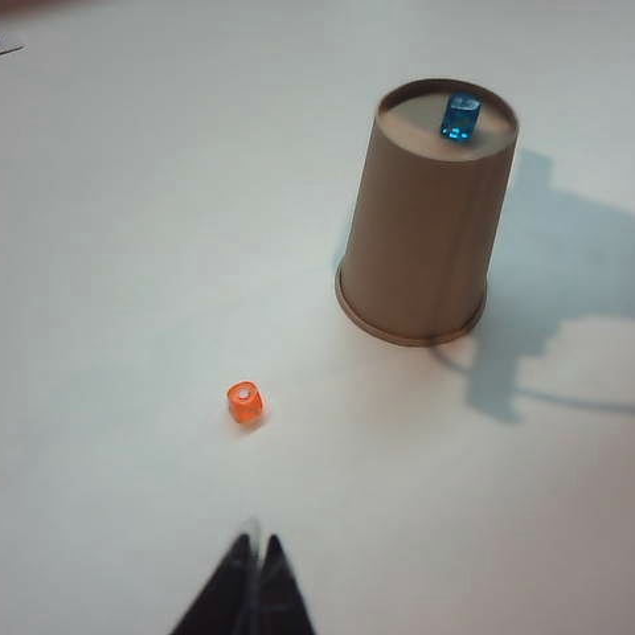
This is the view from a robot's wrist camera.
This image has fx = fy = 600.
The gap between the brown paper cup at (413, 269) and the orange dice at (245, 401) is 5.9 centimeters.
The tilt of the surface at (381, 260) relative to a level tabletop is 85 degrees.
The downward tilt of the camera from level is 51 degrees.
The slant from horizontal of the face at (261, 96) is 0 degrees.
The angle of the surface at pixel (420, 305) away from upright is 5 degrees.
